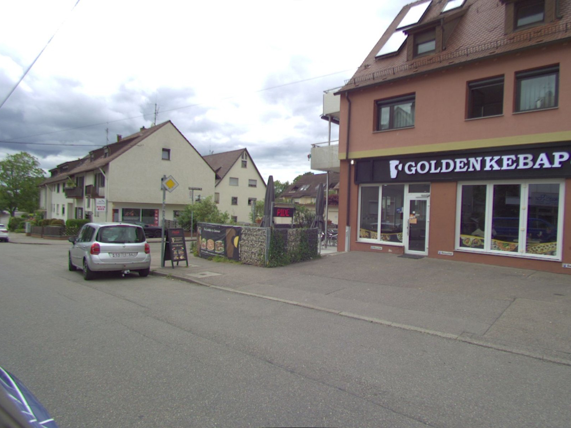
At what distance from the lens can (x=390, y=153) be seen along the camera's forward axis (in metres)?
13.5

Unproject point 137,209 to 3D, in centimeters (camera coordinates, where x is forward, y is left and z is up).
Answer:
(3375, 1370, 43)

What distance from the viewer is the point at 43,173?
65.0 metres

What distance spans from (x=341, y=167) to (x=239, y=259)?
22.0 feet

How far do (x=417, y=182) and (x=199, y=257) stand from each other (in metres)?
8.98

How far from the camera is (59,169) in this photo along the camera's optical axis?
5165 cm

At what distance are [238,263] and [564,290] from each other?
924 centimetres

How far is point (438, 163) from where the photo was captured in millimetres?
12217

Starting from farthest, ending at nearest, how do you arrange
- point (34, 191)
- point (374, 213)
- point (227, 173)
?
point (34, 191)
point (227, 173)
point (374, 213)

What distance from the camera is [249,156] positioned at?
173ft

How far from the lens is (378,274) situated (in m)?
9.72

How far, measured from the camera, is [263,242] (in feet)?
38.3

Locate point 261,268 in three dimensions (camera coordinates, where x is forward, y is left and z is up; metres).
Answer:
(11.56, 0.77, -1.72)

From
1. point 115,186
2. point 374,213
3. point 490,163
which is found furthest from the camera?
point 115,186

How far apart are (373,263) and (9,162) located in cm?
6839

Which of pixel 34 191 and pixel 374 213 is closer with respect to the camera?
pixel 374 213

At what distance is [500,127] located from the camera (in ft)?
35.5

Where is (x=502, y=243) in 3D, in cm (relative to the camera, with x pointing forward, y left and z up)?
(1098, -685, -92)

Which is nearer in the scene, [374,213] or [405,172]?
[405,172]

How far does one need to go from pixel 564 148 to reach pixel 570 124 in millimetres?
630

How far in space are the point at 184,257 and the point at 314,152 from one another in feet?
26.8

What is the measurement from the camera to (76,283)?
9.61m

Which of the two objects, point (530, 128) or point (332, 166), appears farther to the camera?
point (332, 166)
